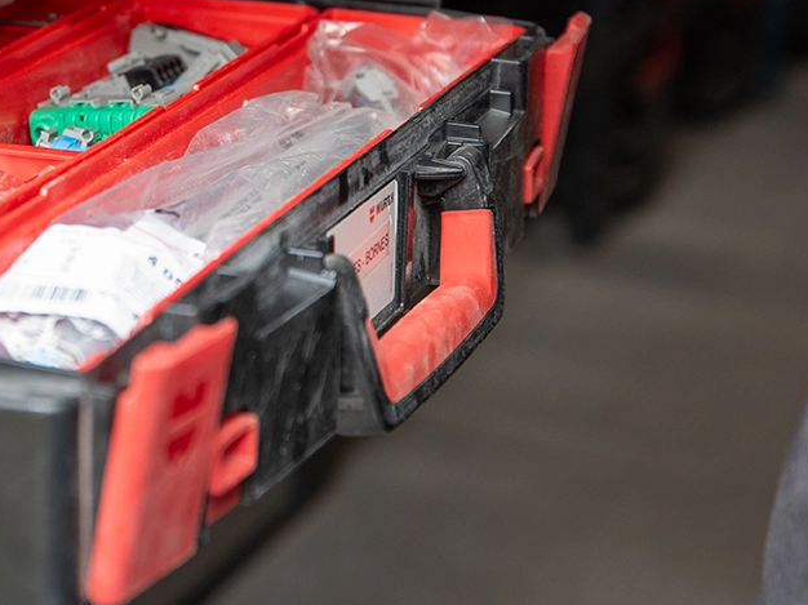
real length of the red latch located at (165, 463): 8.2 cm.
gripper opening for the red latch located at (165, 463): 3.6 cm.
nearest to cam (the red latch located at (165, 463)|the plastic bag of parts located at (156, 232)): The red latch.
